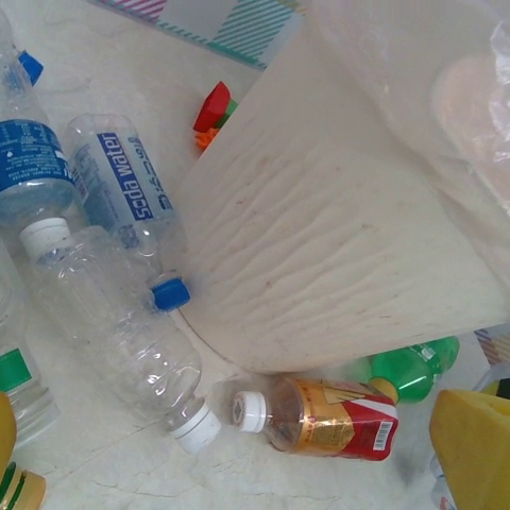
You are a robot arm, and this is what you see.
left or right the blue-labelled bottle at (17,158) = Left.
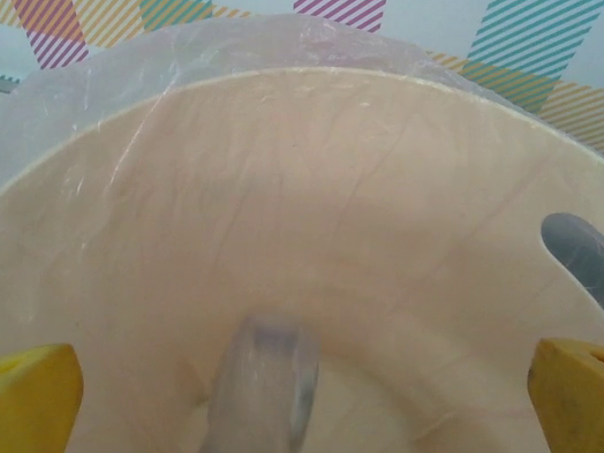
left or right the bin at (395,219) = Right.
